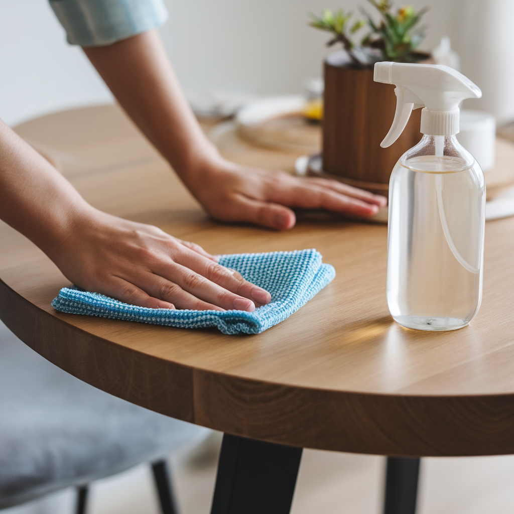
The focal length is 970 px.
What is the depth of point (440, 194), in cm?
75.7
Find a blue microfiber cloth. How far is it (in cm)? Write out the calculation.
Location: (253, 268)
Opposite edges: (56, 308), (334, 276)
Span in pixels = sqrt((334 - 56)**2 + (308 - 276)**2) = 280 px
Physical span ~ 23.4 cm
Depth = focal length * physical span / span in pixels = 970 * 23.4 / 280 = 81.1 cm
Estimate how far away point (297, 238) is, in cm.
97.1
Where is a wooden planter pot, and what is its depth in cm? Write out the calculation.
Location: (361, 126)
Opposite edges: (343, 52), (375, 191)
Span in pixels = sqrt((375 - 343)**2 + (191 - 52)**2) = 143 px
Physical span ~ 15.5 cm
Depth = focal length * physical span / span in pixels = 970 * 15.5 / 143 = 105.1 cm
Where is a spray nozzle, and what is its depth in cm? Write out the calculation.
Location: (426, 95)
Opposite edges: (373, 79), (479, 98)
Span in pixels = sqrt((479 - 373)**2 + (98 - 79)**2) = 108 px
Physical span ~ 8.1 cm
Depth = focal length * physical span / span in pixels = 970 * 8.1 / 108 = 72.8 cm
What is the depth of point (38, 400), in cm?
112.3
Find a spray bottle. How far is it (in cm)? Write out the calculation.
Location: (433, 204)
Opposite edges: (427, 64), (439, 329)
Span in pixels = sqrt((439 - 427)**2 + (329 - 64)**2) = 265 px
Physical span ~ 20.9 cm
Depth = focal length * physical span / span in pixels = 970 * 20.9 / 265 = 76.5 cm
